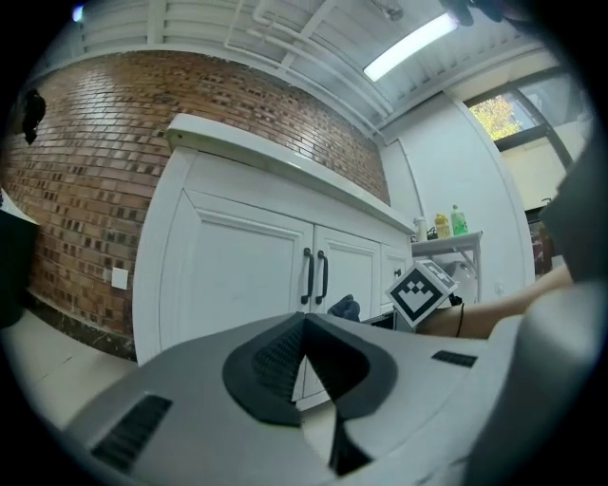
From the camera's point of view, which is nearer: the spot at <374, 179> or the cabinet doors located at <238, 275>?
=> cabinet doors located at <238, 275>
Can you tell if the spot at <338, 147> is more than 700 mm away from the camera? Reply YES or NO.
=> YES.
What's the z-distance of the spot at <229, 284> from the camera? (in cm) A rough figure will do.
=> 24
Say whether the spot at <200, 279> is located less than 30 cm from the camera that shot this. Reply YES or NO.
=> YES.
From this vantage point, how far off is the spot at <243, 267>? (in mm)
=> 265
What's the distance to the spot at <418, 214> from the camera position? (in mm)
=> 1446
